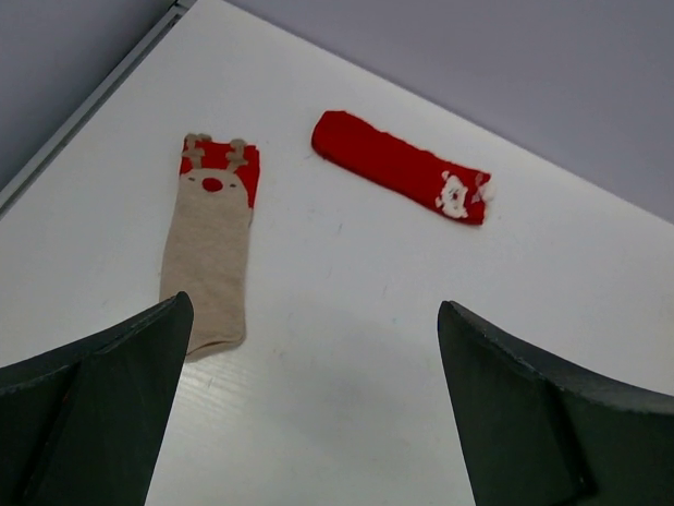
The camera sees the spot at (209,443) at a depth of 36.2 cm.
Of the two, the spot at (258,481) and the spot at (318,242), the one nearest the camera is the spot at (258,481).
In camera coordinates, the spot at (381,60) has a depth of 60.2 cm.
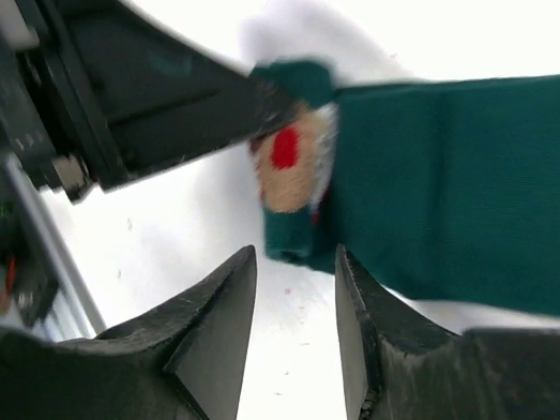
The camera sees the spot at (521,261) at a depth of 14.7 cm.
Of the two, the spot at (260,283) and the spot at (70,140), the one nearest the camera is the spot at (70,140).
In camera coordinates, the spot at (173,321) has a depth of 8.5 cm.
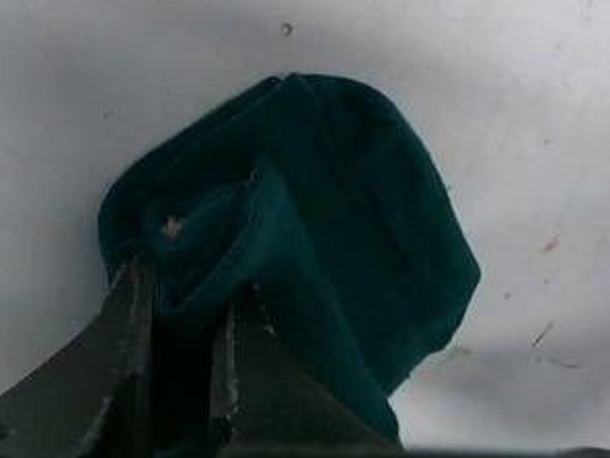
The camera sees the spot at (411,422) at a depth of 22.1 cm.
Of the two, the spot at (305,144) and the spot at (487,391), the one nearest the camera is the spot at (305,144).
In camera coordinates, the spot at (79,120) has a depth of 14.9 cm.
